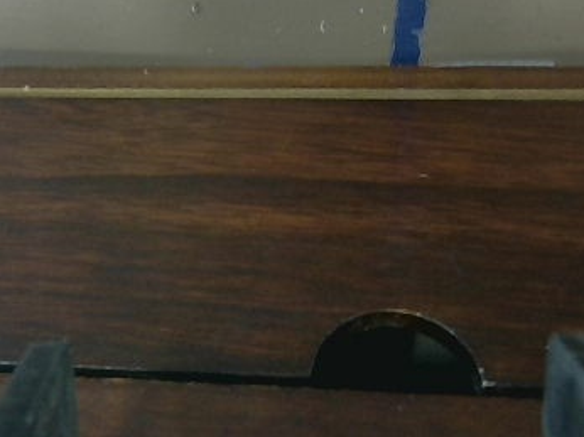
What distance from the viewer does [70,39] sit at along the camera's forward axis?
26.5cm

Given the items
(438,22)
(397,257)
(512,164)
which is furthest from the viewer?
(438,22)

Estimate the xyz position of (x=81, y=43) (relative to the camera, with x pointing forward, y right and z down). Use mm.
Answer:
(266, -73, -61)

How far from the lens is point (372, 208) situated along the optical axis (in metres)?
0.224

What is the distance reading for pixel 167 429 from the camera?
0.600 feet

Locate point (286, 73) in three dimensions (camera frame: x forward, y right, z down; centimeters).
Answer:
(26.1, -0.2, -4.9)

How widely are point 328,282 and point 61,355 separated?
0.281 ft

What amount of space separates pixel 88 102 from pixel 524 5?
5.68 inches

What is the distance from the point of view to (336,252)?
21.4cm

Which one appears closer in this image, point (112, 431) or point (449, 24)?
point (112, 431)

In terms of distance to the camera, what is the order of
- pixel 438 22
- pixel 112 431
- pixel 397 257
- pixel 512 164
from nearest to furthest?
pixel 112 431, pixel 397 257, pixel 512 164, pixel 438 22

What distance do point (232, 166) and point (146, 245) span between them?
3.8 cm

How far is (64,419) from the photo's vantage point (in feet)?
0.458

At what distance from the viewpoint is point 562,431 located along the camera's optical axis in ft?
0.468

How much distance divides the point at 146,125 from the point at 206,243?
0.055 meters

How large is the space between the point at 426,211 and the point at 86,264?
0.094 metres

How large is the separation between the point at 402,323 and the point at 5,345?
9.9 centimetres

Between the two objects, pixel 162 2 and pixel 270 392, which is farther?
pixel 162 2

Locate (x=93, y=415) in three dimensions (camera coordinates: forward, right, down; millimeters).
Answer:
(186, -46, 46)

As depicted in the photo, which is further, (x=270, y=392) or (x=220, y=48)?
(x=220, y=48)

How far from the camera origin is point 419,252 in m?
0.213

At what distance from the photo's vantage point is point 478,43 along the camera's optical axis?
260mm

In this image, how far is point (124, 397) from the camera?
187 mm
